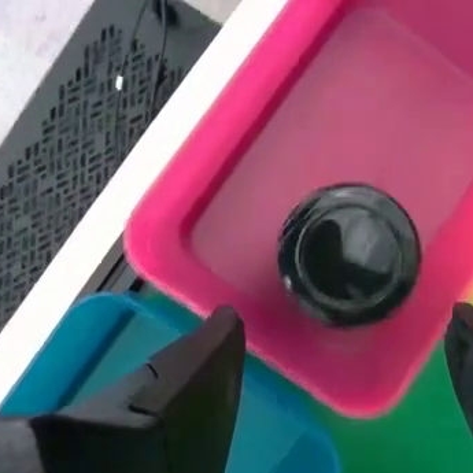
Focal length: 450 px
Between the small black round-capped bottle and the blue tray located at 87,359, the object deeper in the scene is the blue tray.
From the image, the width of the small black round-capped bottle is estimated at 1.7 in.
The magenta-pink plastic tray located at 220,221 sits 9.3 in from the camera.
